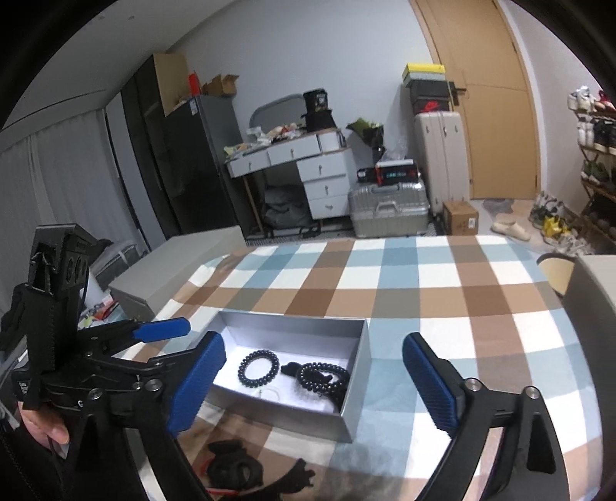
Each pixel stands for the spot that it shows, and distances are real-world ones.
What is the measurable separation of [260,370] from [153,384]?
8.13 inches

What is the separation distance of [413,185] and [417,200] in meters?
0.086

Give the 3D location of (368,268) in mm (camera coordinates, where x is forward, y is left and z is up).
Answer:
(394, -90, -2)

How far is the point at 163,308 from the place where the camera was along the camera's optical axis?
433mm

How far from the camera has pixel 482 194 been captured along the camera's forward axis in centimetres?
162.6

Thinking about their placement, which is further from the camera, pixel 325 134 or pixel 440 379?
pixel 325 134

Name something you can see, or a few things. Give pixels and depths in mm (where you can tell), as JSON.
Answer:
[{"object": "open silver box", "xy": [354, 389], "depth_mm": 162}, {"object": "black coil hair tie", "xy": [258, 366]}, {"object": "white ring", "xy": [270, 393]}]

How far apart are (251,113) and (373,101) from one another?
1.130 meters

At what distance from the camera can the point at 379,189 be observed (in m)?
1.266

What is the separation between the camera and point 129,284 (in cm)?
52.0

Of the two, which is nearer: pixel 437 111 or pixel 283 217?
pixel 437 111

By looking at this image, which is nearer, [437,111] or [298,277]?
[298,277]

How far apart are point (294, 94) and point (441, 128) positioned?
1244 millimetres

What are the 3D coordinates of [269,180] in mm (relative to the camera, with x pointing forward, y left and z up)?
(2143, 432, 833)

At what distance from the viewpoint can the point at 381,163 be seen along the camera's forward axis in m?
1.223

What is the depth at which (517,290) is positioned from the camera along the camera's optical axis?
243mm

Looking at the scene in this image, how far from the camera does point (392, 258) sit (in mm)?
401

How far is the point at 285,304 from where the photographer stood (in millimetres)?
363
